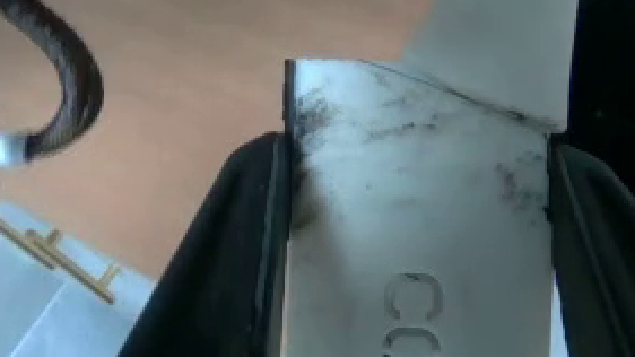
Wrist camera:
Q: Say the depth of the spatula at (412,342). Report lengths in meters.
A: about 0.120 m
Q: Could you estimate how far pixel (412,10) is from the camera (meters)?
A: about 0.576 m
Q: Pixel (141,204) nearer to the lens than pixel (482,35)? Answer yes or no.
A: no
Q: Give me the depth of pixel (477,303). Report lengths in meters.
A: about 0.120 m
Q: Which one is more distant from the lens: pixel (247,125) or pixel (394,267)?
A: pixel (247,125)
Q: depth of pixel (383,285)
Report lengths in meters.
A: about 0.122 m
